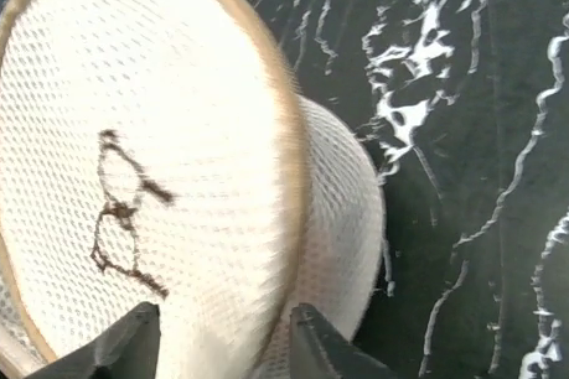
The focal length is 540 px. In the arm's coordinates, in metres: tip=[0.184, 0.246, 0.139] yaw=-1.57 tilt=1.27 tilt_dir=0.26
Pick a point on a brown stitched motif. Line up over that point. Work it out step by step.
Brown stitched motif: pixel (119, 208)
Spot straight below the gripper: (227, 315)
Gap right in the picture ≈ -0.038 m
Gap up in the picture ≈ 0.038 m
Picture right, in the arm's axes = (cos(yaw), sin(yaw)) = (cos(-1.57), sin(-1.57)) = (0.001, -1.000)
Picture up, in the arm's axes = (-sin(yaw), cos(yaw)) = (1.000, 0.001)
Move = gap right × picture right + gap up × picture up = -0.038 × (0.001, -1.000) + 0.038 × (1.000, 0.001) = (0.038, 0.038) m
Goal = tip + move = (0.184, 0.246) + (0.038, 0.038) = (0.222, 0.284) m
Length of the move = √(0.038² + 0.038²) = 0.054 m
Lined up to begin with (within 0.02 m)? 0.054 ≥ 0.02, so no
